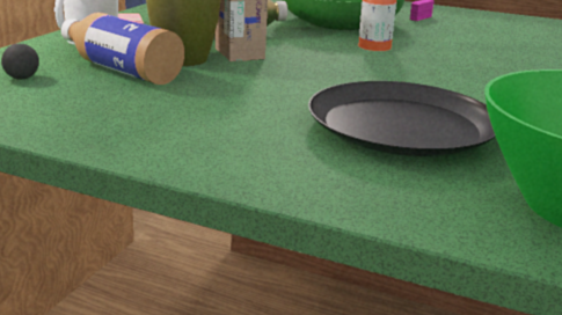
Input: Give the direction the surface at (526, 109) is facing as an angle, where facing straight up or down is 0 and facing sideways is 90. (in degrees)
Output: around 64°
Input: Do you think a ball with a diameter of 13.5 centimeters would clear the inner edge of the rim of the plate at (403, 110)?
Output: yes
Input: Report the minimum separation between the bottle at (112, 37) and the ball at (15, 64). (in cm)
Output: around 5.5 centimeters
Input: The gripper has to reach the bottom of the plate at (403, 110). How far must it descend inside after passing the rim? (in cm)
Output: around 1.6 centimeters
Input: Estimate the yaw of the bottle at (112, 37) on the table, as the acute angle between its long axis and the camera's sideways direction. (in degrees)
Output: around 39°
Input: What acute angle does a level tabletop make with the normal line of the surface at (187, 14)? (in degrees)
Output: around 6°
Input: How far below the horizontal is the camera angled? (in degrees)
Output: around 24°
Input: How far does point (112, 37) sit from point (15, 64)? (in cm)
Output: around 11.4 centimeters
